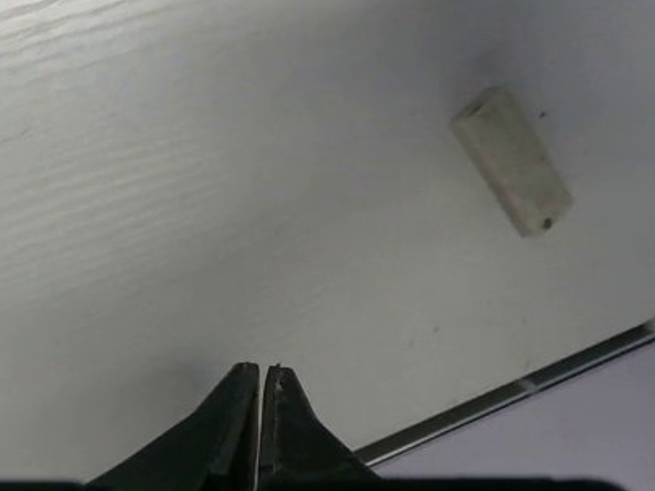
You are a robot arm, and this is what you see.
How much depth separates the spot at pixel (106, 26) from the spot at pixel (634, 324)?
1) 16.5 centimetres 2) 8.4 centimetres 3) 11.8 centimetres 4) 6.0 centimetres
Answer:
2
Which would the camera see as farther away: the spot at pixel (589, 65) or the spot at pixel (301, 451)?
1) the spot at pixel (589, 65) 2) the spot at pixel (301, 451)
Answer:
1
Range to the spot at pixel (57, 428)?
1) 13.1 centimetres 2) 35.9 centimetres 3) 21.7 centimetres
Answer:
3
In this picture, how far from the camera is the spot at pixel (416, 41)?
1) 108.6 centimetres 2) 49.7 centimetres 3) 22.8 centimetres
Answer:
3
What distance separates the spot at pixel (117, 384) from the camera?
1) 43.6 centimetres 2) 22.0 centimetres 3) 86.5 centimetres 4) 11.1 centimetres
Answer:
2
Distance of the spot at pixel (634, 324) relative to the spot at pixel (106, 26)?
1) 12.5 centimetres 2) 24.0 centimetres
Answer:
2
